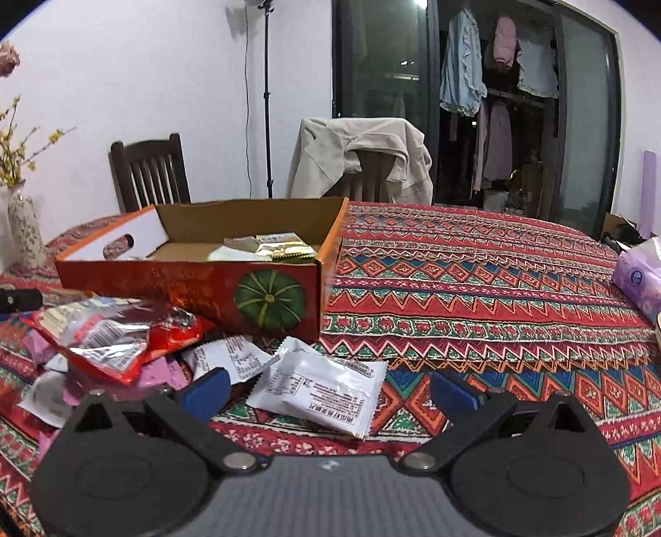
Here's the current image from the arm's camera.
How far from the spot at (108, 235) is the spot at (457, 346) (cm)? 44.8 centimetres.
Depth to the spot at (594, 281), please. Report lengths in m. 0.350 metres.
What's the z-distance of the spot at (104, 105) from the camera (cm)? 62.9 centimetres.
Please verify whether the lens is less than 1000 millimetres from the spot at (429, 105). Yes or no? No.
